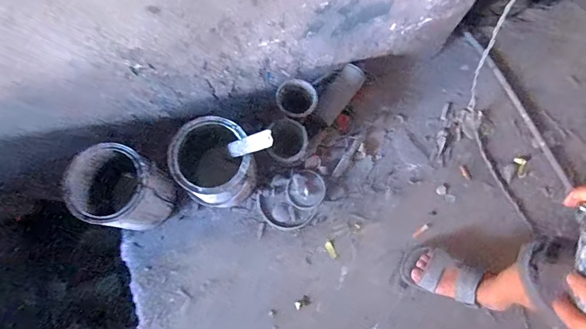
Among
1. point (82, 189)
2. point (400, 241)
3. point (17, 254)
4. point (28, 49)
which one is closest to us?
point (28, 49)

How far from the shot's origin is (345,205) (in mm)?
954

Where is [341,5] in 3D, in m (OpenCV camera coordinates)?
(0.094, -0.305, 0.722)

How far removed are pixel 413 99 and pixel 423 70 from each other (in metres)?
0.097

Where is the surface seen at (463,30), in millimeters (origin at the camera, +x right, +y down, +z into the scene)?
(488, -383, 1078)

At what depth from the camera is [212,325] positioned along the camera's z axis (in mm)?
908

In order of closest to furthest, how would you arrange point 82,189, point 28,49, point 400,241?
point 28,49, point 82,189, point 400,241

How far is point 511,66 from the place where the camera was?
1080 millimetres

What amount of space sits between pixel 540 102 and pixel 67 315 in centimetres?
147.9

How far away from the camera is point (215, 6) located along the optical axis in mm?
615

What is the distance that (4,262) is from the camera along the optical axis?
100.2 centimetres

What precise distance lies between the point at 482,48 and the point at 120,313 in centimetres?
134.9

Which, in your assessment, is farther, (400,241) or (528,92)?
(528,92)

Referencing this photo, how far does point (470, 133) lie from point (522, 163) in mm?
153

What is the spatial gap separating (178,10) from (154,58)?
0.432 feet

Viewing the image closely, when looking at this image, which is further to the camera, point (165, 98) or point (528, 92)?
point (528, 92)

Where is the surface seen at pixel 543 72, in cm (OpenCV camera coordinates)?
(72.2, -26.5, 108.6)

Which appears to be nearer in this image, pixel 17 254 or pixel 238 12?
pixel 238 12

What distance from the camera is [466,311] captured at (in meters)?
0.945

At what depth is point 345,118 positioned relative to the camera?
39.56 inches

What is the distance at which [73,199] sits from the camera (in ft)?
2.759

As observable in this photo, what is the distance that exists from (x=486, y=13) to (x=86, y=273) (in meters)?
1.400

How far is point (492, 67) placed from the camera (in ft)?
3.474
